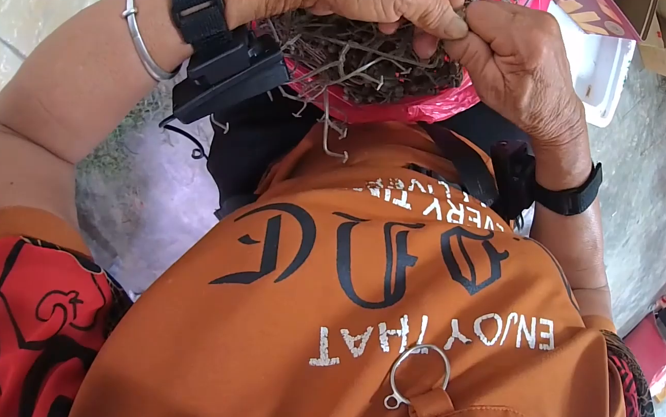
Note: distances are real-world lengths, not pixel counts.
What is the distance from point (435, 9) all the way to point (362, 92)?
0.411 feet

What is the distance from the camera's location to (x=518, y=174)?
0.23 m

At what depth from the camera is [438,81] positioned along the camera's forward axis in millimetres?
236

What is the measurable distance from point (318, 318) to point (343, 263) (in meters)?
0.03

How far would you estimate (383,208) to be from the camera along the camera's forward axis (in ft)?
0.62

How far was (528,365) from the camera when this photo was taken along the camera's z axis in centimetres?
11.7

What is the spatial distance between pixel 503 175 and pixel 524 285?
128mm

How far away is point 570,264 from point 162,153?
104.0cm

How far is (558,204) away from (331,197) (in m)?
0.18

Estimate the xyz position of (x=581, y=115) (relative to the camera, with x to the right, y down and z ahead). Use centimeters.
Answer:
(17.5, -6.7, 16.6)

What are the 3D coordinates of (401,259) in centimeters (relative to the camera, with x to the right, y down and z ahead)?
(3.6, 2.7, 16.2)

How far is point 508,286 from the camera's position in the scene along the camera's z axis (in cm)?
15.0

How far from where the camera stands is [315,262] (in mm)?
145

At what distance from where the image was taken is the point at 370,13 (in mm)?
140

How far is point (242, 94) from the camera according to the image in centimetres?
16.6

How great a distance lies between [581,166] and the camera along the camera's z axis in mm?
178

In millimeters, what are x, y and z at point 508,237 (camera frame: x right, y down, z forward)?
(112, 20, 181)

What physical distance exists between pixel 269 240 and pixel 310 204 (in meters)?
0.03
